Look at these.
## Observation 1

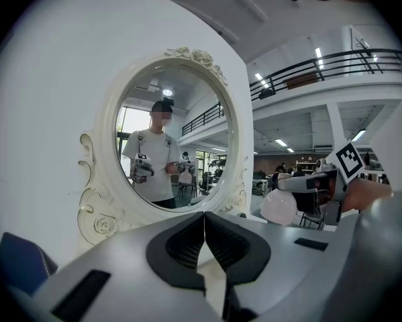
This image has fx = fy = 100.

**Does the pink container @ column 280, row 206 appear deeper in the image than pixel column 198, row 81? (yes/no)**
no

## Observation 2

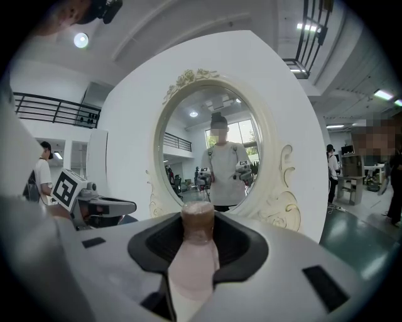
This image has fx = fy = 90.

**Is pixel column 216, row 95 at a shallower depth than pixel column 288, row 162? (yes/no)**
no

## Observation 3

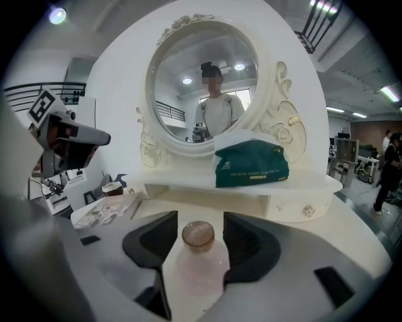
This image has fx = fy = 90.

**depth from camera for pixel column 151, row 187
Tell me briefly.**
It's about 332 mm away.

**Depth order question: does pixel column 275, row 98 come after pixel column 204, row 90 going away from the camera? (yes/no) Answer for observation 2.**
no

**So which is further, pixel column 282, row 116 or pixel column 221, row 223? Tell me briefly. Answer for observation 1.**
Pixel column 282, row 116 is more distant.

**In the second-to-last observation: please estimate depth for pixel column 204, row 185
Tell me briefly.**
Pixel column 204, row 185 sits about 373 mm away.

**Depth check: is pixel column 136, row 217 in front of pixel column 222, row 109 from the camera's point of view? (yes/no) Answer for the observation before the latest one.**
no

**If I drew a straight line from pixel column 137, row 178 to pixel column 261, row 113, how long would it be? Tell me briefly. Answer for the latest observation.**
Just about 459 mm.

